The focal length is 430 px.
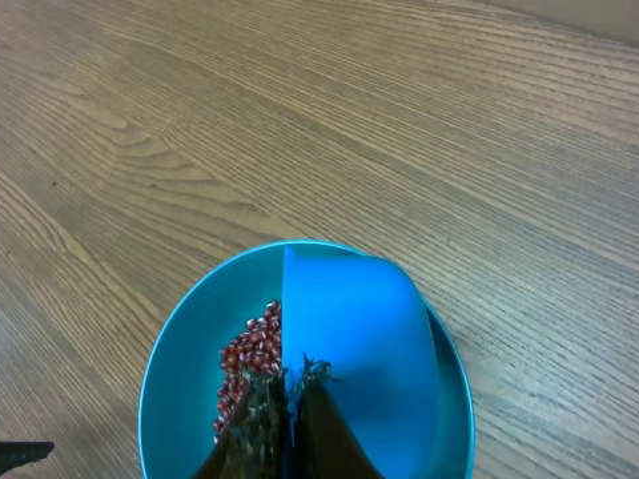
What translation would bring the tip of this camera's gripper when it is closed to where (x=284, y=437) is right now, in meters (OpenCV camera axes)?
(-0.001, -0.003, -0.027)

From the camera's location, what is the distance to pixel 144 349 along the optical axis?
347 mm

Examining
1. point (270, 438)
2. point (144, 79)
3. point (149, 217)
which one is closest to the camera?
point (270, 438)

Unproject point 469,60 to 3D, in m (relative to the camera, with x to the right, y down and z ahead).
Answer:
(0.122, -0.147, 0.358)

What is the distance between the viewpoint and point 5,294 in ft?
1.322

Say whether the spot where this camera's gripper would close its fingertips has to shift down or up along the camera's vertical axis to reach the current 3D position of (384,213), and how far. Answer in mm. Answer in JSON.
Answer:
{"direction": "up", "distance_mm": 54}

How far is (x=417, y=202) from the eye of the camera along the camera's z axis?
330mm

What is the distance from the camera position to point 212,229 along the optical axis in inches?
14.45

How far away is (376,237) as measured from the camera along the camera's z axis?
0.329 meters

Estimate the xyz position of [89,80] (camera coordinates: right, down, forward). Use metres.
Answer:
(-0.259, -0.180, 0.471)

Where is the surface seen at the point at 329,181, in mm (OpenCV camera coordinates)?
(8, -47, 354)

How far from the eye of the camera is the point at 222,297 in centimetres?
25.4

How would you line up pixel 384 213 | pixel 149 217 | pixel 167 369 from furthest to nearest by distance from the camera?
pixel 149 217 > pixel 384 213 > pixel 167 369

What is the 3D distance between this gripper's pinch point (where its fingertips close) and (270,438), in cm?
3.1

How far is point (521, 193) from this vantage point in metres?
0.313

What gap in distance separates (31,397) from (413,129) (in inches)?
15.56

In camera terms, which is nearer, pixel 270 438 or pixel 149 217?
pixel 270 438

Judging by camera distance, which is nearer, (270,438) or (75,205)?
(270,438)

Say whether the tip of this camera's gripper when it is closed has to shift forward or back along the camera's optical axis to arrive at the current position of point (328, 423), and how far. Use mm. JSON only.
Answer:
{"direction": "back", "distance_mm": 26}

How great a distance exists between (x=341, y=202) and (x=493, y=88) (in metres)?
0.149

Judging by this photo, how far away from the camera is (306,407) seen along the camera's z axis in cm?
7.4

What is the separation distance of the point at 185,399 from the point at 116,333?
145 millimetres

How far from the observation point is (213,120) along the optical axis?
0.406m

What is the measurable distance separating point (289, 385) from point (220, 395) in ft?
0.664

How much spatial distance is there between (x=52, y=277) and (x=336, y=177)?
0.283 metres

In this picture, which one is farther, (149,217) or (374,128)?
(149,217)

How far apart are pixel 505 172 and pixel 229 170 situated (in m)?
0.224
